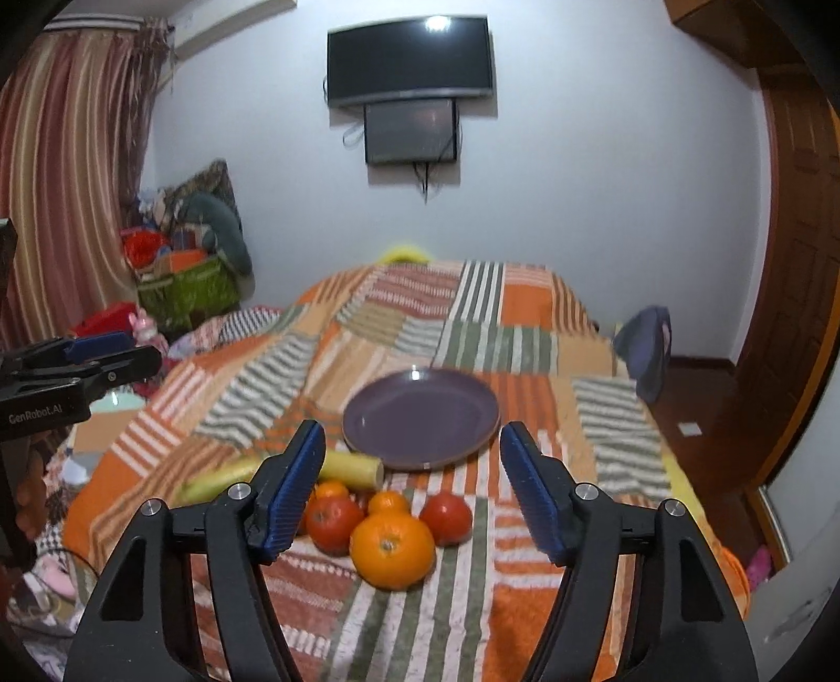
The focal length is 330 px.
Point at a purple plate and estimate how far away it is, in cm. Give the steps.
Location: (420, 423)
Opposite edges: (341, 422), (499, 416)
Size in the image = sqrt((499 - 341)^2 + (422 - 416)^2) = 158 px
Real size: about 19.0 cm
Distance = focal length * real size / size in the image = 330 * 19.0 / 158 = 39.7 cm
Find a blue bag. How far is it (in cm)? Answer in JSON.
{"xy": [643, 347], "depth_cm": 116.6}
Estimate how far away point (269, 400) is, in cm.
43.7
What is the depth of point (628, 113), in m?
0.920
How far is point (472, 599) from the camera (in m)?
0.184
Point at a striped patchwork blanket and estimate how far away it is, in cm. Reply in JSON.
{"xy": [525, 326], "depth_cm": 59.5}
